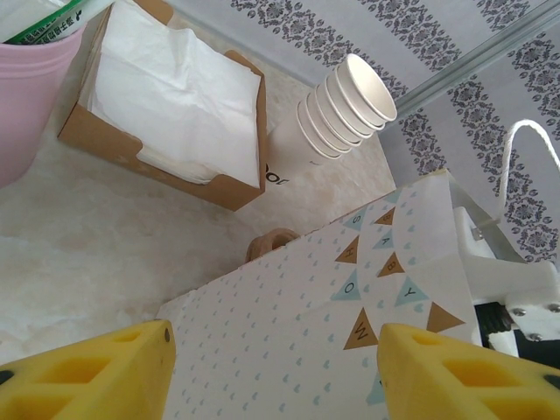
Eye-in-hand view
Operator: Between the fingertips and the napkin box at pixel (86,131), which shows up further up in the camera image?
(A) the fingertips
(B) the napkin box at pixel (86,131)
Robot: B
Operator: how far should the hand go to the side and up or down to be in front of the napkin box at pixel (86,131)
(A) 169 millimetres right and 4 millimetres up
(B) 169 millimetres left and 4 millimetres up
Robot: B
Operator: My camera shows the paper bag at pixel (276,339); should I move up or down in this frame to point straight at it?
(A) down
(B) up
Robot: A
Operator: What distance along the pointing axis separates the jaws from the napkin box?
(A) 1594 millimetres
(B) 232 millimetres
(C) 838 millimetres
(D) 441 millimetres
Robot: B
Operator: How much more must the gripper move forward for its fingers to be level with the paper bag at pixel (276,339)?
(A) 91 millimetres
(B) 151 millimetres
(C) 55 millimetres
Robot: C
